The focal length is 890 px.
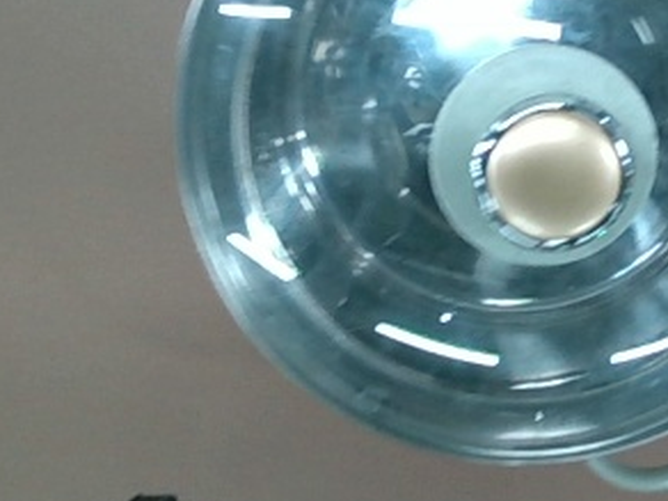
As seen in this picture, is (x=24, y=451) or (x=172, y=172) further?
(x=24, y=451)

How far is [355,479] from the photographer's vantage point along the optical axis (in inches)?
19.33

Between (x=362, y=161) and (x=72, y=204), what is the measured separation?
167 mm

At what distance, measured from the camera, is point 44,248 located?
1.541 feet

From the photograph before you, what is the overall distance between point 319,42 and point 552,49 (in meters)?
0.106

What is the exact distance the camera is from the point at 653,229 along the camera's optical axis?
365 millimetres

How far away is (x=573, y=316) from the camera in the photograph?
376mm

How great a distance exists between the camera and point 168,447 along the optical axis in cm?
49.5

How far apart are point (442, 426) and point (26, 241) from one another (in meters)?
0.243

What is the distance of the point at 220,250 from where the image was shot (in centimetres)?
32.3

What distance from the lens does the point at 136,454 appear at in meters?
0.498

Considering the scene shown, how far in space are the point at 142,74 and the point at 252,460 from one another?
0.682ft

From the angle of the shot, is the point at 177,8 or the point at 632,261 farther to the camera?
the point at 177,8

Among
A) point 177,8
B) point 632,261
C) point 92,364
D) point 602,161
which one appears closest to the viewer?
point 602,161

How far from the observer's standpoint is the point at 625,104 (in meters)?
0.253

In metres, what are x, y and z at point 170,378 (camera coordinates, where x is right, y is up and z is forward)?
(-0.081, -0.065, 0.484)

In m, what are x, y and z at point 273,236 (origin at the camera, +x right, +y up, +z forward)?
(-0.021, 0.006, 0.335)

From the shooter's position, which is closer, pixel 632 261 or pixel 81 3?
pixel 632 261

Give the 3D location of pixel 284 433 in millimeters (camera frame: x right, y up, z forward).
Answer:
(-24, -95, 487)

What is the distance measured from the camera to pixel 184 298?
18.50 inches

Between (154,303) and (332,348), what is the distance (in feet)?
0.529

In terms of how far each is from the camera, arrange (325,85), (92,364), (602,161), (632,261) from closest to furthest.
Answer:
(602,161) < (325,85) < (632,261) < (92,364)

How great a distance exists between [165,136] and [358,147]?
122 mm
